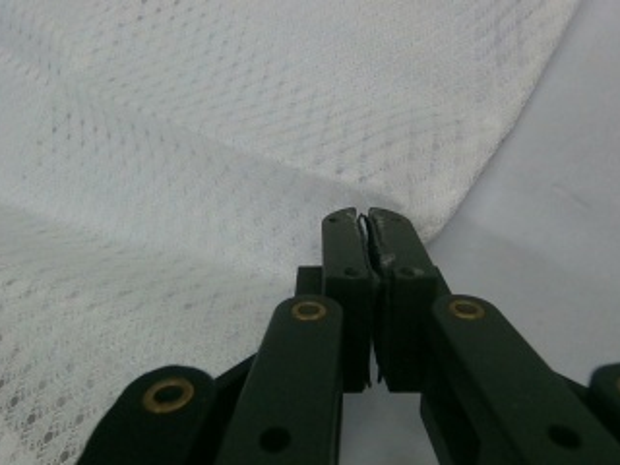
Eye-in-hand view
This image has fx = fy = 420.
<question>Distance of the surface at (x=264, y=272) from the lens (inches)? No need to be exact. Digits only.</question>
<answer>4</answer>
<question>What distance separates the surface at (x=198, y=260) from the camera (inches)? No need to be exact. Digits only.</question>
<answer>5</answer>
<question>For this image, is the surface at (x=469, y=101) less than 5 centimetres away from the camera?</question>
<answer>no</answer>
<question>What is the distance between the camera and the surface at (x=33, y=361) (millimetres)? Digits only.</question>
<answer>106</answer>
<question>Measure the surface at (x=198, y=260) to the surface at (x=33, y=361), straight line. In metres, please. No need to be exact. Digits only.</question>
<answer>0.04</answer>
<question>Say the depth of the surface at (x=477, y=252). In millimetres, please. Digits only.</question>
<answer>103</answer>
